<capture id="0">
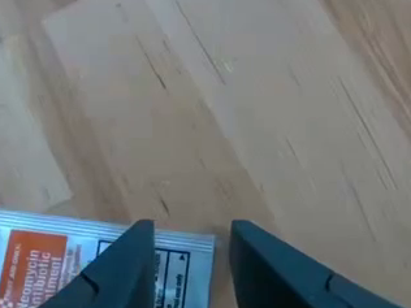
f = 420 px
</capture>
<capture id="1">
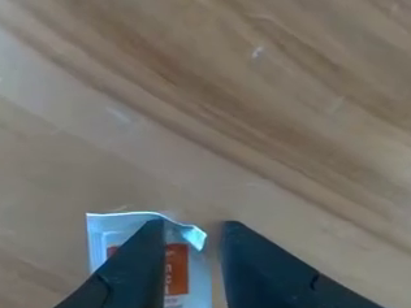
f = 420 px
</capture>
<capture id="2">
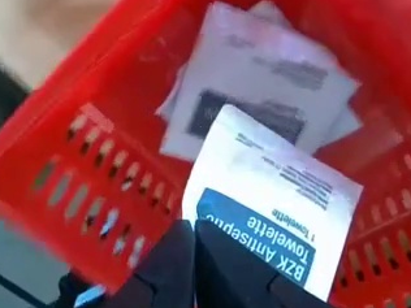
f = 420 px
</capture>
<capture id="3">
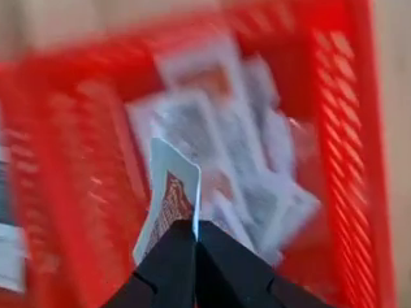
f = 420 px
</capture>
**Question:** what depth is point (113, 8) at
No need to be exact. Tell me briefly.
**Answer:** Looks like 183 millimeters.

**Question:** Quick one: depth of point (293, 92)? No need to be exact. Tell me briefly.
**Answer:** 175 millimeters, roughly.

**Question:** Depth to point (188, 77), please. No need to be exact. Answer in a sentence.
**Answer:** It's about 179 millimeters away.

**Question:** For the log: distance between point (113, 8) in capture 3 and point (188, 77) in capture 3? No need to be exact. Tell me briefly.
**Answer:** Close to 46 millimeters.

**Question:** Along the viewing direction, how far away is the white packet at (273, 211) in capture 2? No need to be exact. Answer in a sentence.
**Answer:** I'd say 125 millimeters.

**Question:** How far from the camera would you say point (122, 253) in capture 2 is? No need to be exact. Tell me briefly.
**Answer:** Around 133 millimeters.

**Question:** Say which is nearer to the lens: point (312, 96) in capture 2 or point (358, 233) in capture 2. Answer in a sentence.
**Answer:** It's point (312, 96) in capture 2.

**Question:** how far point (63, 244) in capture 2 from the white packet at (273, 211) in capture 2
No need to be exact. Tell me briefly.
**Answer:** Approximately 62 millimeters.

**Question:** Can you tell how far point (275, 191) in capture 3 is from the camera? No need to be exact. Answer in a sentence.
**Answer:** I'd estimate 187 millimeters.

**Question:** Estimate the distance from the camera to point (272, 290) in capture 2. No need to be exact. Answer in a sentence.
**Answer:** I'd say 69 millimeters.

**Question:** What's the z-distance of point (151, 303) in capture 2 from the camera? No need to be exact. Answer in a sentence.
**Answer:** I'd estimate 63 millimeters.

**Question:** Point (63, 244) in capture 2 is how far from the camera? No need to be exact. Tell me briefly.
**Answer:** About 117 millimeters.

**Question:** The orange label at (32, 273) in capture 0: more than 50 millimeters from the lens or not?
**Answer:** Yep

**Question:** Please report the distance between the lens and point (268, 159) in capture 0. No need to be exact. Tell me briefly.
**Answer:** About 107 millimeters.

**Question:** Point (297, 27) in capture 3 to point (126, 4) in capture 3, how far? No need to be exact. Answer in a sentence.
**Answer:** The distance is about 73 millimeters.

